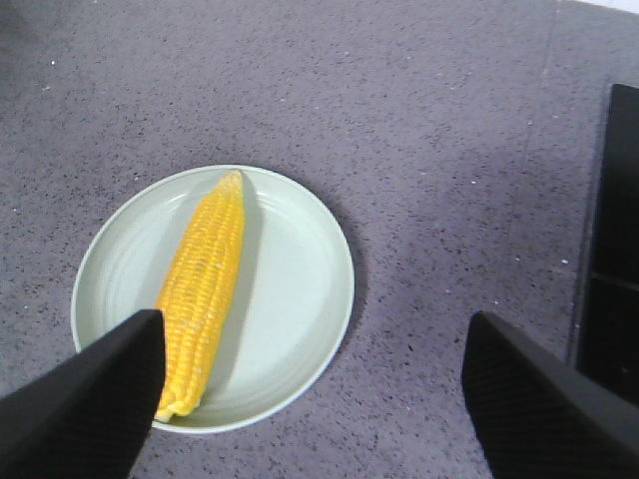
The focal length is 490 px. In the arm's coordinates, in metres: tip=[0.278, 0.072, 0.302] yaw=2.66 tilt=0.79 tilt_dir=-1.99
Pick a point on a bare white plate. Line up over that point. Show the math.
Bare white plate: pixel (290, 314)
Going straight down, the gripper lands at: (331, 409)
Error right in the image ≈ -0.030 m
Error up in the image ≈ 0.063 m
Image right, in the arm's axes = (cos(yaw), sin(yaw)) = (cos(2.66), sin(2.66)) = (-0.886, 0.463)
Image up, in the arm's axes = (-sin(yaw), cos(yaw)) = (-0.463, -0.886)
Move = error right × image right + error up × image up = -0.030 × (-0.886, 0.463) + 0.063 × (-0.463, -0.886) = (-0.003, -0.070) m
Goal = tip + move = (0.278, 0.072) + (-0.003, -0.070) = (0.275, 0.002) m
Length of the move = √((-0.003)² + (-0.070)²) = 0.070 m
Lined up before moving (within 0.02 m)? 0.070 ≥ 0.02, so no
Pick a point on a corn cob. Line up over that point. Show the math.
Corn cob: pixel (196, 294)
Going straight down, the gripper lands at: (331, 409)
Error right in the image ≈ -0.086 m
Error up in the image ≈ 0.066 m
Image right, in the arm's axes = (cos(yaw), sin(yaw)) = (cos(2.66), sin(2.66)) = (-0.886, 0.463)
Image up, in the arm's axes = (-sin(yaw), cos(yaw)) = (-0.463, -0.886)
Move = error right × image right + error up × image up = -0.086 × (-0.886, 0.463) + 0.066 × (-0.463, -0.886) = (0.046, -0.098) m
Goal = tip + move = (0.278, 0.072) + (0.046, -0.098) = (0.324, -0.026) m
Length of the move = √(0.046² + (-0.098)²) = 0.108 m
Lined up before moving (within 0.02 m)? 0.108 ≥ 0.02, so no
